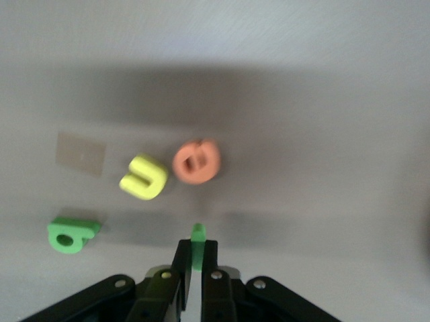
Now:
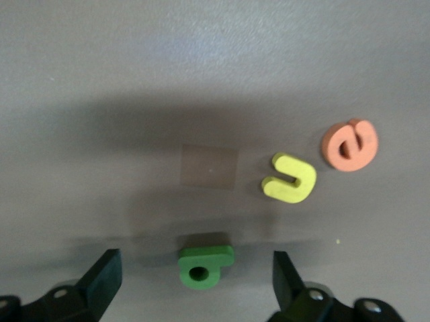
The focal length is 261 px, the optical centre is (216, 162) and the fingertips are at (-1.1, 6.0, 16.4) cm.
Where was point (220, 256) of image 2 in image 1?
[82, 229]
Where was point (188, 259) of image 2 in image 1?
[56, 227]
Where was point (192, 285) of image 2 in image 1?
[59, 248]
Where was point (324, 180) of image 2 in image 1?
[177, 185]
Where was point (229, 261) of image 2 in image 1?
[90, 234]
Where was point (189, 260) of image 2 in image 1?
[57, 228]
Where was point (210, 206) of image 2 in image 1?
[80, 186]
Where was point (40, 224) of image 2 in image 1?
out of view
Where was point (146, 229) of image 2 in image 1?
[23, 195]
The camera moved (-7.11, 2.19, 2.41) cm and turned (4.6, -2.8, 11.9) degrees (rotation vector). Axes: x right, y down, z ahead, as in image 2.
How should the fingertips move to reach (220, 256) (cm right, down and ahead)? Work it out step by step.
In image 1: (82, 229)
Lens distortion: small
With the camera's turn undone = (82, 229) rotated by (-4.6, 2.8, -11.9) degrees = (113, 275)
Disparity in x = 113 - 220 = -107 px
Pixels from centre = 113 - 216 = -103 px
Depth = (focal length × move right - pixels from centre × move ahead) / disparity = (261 × (-7.11) - (-103) × 2.41) / (-107) = (-1855.71 - (-248.23)) / (-107) = -1607.48 / (-107) = 15.0 cm
Right of the camera = (x - centre x) × depth / focal length = (220 - 216) × 15.0 / 261 = 0.2 cm
Down from the camera = (y - centre y) × depth / focal length = (256 - 162) × 15.0 / 261 = 5.4 cm
Offset = (right, down, depth) - fingertips = (0.2, 5.4, 15.0) - (-1.1, 6.0, 16.4) = (1.3, -0.6, -1.4) cm
Is that point where the fingertips would close? yes
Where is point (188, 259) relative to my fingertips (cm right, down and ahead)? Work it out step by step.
In image 1: (56, 227)
Lens distortion: small
With the camera's turn undone = (56, 227) rotated by (-4.6, 2.8, -11.9) degrees = (88, 278)
Disparity in x = 88 - 188 = -100 px
Pixels from centre = 88 - 216 = -128 px
Depth = (focal length × move right - pixels from centre × move ahead) / disparity = (261 × (-7.11) - (-128) × 2.41) / (-100) = (-1855.71 - (-308.48)) / (-100) = -1547.23 / (-100) = 15.5 cm
Right of the camera = (x - centre x) × depth / focal length = (188 - 216) × 15.5 / 261 = -1.7 cm
Down from the camera = (y - centre y) × depth / focal length = (259 - 162) × 15.5 / 261 = 5.8 cm
Offset = (right, down, depth) - fingertips = (-1.7, 5.8, 15.5) - (-1.1, 6.0, 16.4) = (-0.6, -0.2, -0.9) cm
Is that point where the fingertips would close? yes
